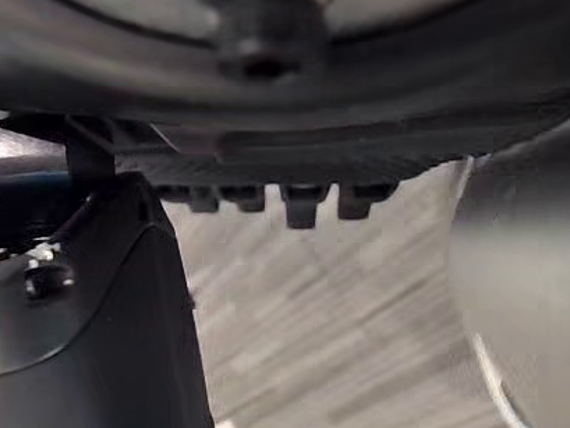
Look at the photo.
depth of the surface at x=142, y=166 relative to the surface at x=442, y=82, how much more
Answer:
1.0 inches
